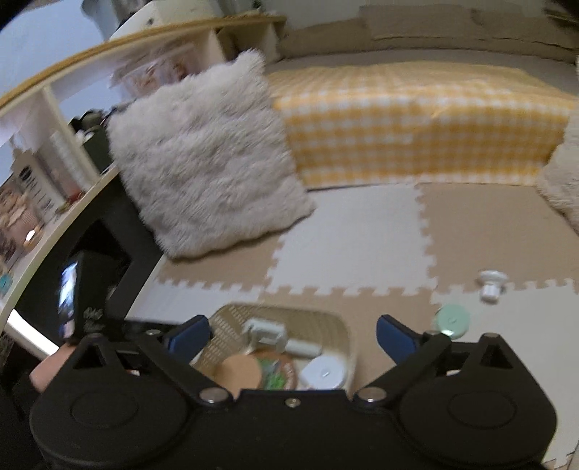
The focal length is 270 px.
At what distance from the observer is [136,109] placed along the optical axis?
0.424m

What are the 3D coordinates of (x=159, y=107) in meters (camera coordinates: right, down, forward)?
(-0.263, -0.277, 0.421)

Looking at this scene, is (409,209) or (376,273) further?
(409,209)

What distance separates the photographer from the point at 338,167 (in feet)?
1.909

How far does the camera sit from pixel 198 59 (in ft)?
2.500

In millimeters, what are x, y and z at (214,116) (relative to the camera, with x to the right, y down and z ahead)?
(-144, -240, 423)

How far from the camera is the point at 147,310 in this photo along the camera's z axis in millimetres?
517

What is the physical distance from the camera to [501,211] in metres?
0.426

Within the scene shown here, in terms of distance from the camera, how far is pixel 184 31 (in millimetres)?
591

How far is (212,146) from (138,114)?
188mm

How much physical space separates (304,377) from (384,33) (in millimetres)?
1593

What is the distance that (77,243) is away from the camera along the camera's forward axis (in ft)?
1.358

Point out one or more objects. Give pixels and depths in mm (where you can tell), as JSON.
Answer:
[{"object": "white knob", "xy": [490, 284], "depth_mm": 312}, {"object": "yellow checked mattress", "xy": [415, 122], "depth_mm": 433}, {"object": "cork coaster", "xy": [240, 372], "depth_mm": 325}, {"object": "white shelf", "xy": [54, 110]}, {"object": "mint green disc", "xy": [452, 319], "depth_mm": 317}]

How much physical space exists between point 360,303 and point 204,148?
37.3 centimetres

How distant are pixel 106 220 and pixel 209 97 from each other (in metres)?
0.337

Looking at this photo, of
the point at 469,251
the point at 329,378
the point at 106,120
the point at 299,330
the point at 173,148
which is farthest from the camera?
the point at 106,120

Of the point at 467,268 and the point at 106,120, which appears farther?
the point at 106,120

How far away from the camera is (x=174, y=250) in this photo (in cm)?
55.7
